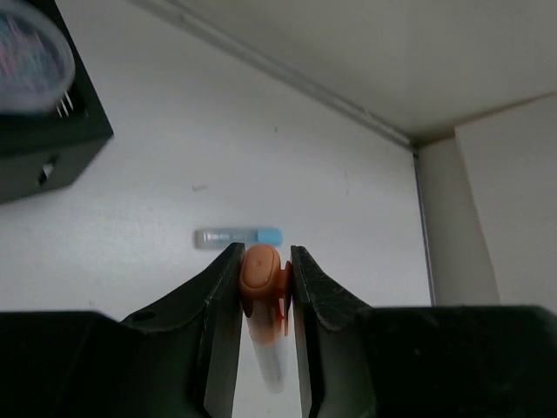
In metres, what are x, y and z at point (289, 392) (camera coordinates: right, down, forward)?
(0.010, 0.222, 0.422)

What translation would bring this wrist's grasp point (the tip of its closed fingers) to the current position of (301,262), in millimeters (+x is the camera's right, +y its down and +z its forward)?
(13, 1, -32)

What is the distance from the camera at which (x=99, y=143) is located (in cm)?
21.3

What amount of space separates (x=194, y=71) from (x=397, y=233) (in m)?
0.47

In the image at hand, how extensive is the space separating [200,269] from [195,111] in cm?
19.0

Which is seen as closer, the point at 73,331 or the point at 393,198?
the point at 73,331

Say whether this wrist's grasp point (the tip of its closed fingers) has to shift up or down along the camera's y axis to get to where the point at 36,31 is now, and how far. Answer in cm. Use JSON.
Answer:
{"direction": "up", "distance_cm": 11.6}

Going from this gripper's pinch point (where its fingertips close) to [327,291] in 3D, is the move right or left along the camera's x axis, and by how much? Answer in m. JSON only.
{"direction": "right", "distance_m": 0.018}

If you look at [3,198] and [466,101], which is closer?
[3,198]

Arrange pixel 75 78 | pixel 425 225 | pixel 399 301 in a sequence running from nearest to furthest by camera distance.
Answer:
pixel 75 78 → pixel 399 301 → pixel 425 225

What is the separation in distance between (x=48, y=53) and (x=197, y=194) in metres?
0.22

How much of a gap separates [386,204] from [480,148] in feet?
0.82

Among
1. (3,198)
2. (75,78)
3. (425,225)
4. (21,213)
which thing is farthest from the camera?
(425,225)

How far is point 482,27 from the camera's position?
469mm

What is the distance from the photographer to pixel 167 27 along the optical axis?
1.342 ft

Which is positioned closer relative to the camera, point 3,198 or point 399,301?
point 3,198

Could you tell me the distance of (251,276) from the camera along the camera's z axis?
4.71 inches

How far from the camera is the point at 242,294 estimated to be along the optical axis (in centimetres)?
12.0

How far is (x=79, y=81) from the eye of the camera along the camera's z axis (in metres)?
0.20

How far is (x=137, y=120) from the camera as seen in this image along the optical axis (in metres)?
0.36

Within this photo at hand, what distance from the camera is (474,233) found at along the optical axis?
0.72 metres

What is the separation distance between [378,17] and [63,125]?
425 millimetres

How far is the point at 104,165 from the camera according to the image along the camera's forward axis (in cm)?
32.9

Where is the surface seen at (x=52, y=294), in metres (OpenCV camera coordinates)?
(-0.190, 0.067, 0.281)

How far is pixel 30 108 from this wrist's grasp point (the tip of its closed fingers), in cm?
14.9

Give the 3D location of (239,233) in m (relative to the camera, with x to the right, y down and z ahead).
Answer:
(-0.049, 0.024, 0.408)

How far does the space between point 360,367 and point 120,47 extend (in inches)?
16.64
